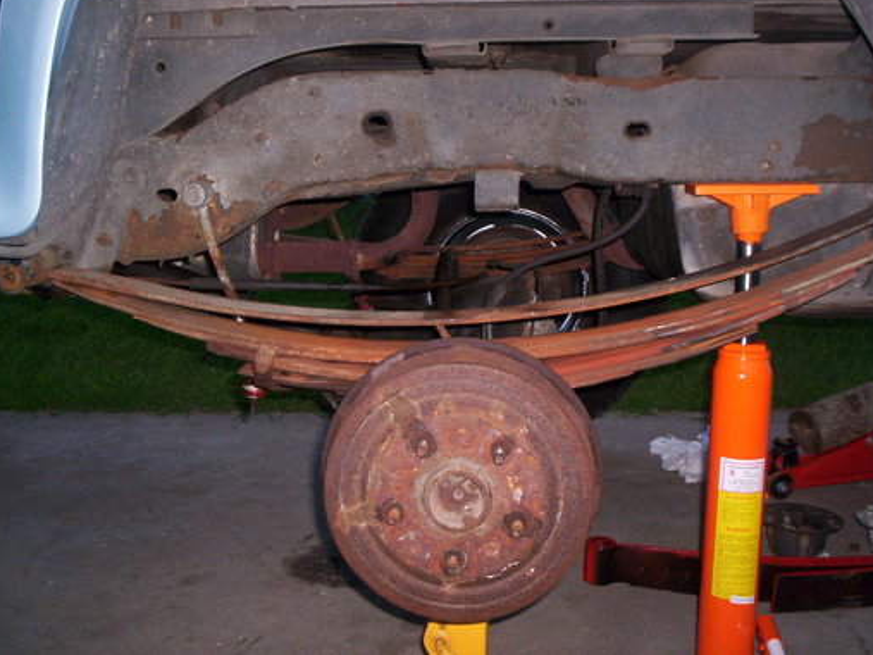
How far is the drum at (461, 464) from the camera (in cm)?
116.5
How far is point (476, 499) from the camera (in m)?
1.109
